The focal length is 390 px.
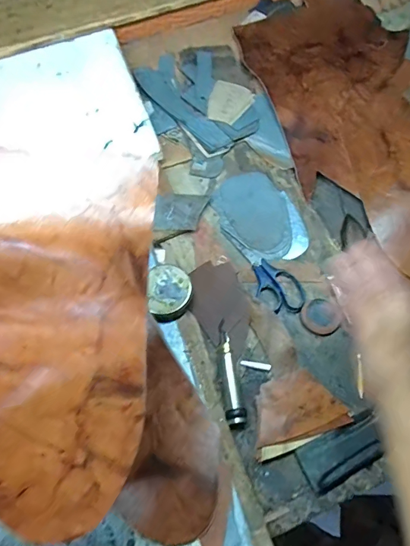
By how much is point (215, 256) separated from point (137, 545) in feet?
1.27

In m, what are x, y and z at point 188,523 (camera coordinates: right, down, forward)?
(-0.018, 0.283, 0.435)

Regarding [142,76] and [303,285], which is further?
[142,76]

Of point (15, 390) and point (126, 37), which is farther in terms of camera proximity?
point (126, 37)

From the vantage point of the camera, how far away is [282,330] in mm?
550

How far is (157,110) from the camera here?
712mm

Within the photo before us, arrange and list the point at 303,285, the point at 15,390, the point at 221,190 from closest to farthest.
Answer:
the point at 15,390
the point at 303,285
the point at 221,190

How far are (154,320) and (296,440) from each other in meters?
0.24

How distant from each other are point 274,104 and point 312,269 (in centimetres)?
32.4

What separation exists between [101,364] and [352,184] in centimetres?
53.5

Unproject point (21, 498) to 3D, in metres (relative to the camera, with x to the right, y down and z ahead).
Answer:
(-0.146, 0.179, 0.306)

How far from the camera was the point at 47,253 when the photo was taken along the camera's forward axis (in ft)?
0.94

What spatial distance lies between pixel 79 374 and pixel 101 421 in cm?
4.2

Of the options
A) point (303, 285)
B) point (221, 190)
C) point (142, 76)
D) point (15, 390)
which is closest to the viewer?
point (15, 390)

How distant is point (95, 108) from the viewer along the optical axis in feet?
2.24

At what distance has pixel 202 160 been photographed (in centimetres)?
68.6

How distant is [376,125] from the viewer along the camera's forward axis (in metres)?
0.69

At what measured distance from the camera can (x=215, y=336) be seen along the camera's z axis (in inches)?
22.06

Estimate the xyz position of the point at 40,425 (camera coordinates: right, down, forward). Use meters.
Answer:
(-0.131, 0.122, 0.309)

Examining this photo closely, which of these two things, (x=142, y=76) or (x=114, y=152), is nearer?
(x=114, y=152)

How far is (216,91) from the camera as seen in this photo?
2.344 ft

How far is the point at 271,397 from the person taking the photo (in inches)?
20.11

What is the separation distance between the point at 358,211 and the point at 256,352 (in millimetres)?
298
